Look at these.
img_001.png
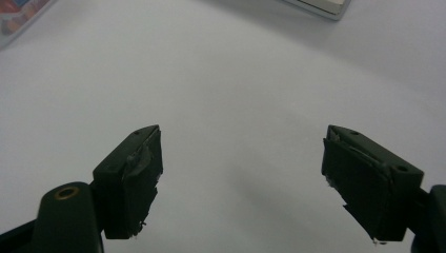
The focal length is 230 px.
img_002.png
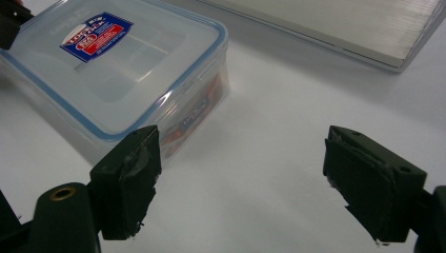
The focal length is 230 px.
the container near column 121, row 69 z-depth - 16.6 cm
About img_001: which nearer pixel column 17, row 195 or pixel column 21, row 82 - Pixel column 17, row 195
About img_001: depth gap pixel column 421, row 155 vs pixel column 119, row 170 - 9.7 cm
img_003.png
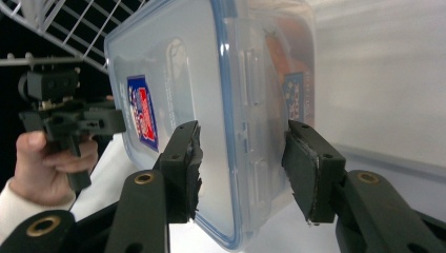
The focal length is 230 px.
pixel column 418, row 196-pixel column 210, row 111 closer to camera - Pixel column 210, row 111
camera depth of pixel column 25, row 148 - 24.5 cm
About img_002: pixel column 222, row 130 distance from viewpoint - 21.0 cm
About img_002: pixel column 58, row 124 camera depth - 24.0 cm
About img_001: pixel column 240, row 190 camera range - 15.1 cm
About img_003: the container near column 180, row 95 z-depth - 13.6 cm
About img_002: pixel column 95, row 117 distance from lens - 14.8 cm
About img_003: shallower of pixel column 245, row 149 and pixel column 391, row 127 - Pixel column 245, row 149
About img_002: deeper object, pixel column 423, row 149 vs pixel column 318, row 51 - Pixel column 318, row 51
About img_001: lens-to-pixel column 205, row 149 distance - 16.3 cm
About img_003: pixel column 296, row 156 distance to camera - 9.0 cm
